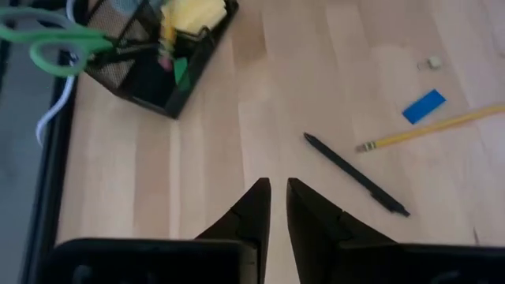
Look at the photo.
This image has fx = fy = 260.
How far across, left or right, is the pen from the jaws (inches)? Answer in a sentence.
I need to move sideways to line up with the pen, and the move is 4.1 inches right.
Could you work out how far sideways the hand needs to shift to line up with the green-handled scissors (inches)? Answer in a sentence.
The off-center distance of the green-handled scissors from the gripper centerline is 8.0 inches left.
With 5 inches more along my pointing direction, would I still be short of the green-handled scissors? Write 1 for yes and 0 for no.
1
What vertical offset, in the gripper frame, lies between the green-handled scissors and the gripper's approach axis (inches)? Answer in a sentence.
Relative to where the jaws point in the wrist view, the green-handled scissors are 2.5 inches up.
How far ahead of your fingertips is the pen, counting only the way the gripper faces (inches)? Answer in a sentence.
Moving straight along its axis, the tool tip reaches the level of the pen after 6.6 inches.
